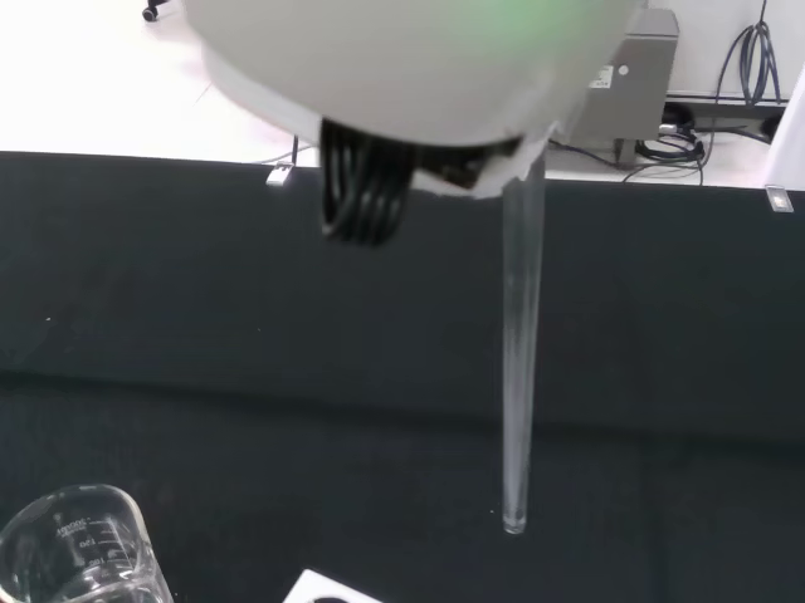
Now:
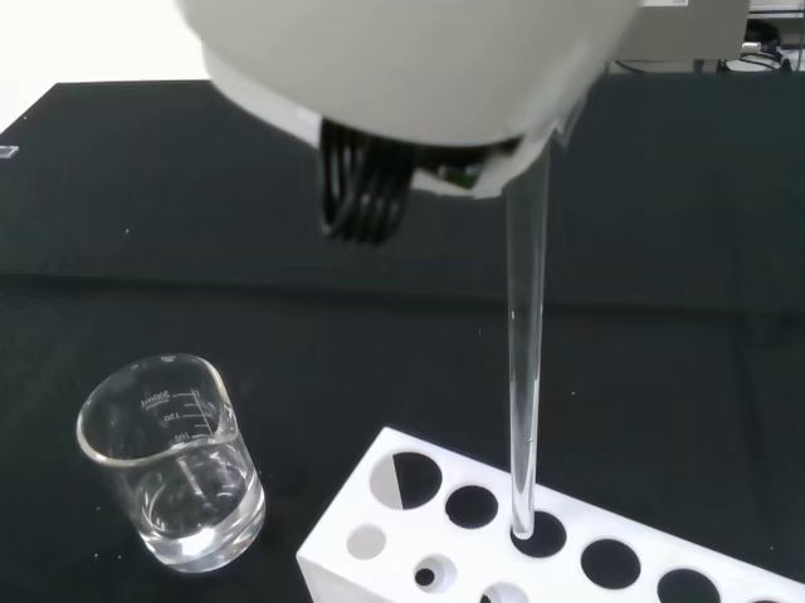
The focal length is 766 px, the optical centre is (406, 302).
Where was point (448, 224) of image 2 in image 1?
[378, 325]
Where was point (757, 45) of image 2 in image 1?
[673, 127]
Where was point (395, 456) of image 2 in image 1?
[317, 600]
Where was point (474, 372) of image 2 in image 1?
[399, 487]
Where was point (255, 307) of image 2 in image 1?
[180, 407]
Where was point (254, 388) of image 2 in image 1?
[174, 499]
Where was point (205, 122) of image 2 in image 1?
[137, 201]
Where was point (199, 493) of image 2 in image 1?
out of view
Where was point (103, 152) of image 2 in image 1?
[28, 228]
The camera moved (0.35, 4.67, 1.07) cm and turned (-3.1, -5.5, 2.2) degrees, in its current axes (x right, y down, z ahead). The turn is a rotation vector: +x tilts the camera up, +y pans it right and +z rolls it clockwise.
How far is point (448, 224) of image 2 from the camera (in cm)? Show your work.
In image 1: (378, 325)
Lens distortion: small
With the camera's turn undone = (378, 325) rotated by (3.1, 5.5, -2.2) degrees = (452, 283)
Shift in y = 283 - 224 = 59 px
Pixels from centre = 283 - 302 = -19 px
Depth = (focal length * move down - pixels from centre * move ahead) / shift = (766 * 4.67 - (-19) * 1.07) / 59 = (3577.22 - (-20.33)) / 59 = 3597.55 / 59 = 61.0 cm
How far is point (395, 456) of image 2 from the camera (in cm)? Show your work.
In image 1: (317, 600)
Lens distortion: small
With the camera's turn undone = (317, 600) rotated by (3.1, 5.5, -2.2) degrees = (402, 553)
Shift in y = 553 - 456 = 97 px
Pixels from centre = 553 - 302 = 251 px
Depth = (focal length * move down - pixels from centre * move ahead) / shift = (766 * 4.67 - 251 * 1.07) / 97 = (3577.22 - 268.57) / 97 = 3308.65 / 97 = 34.1 cm
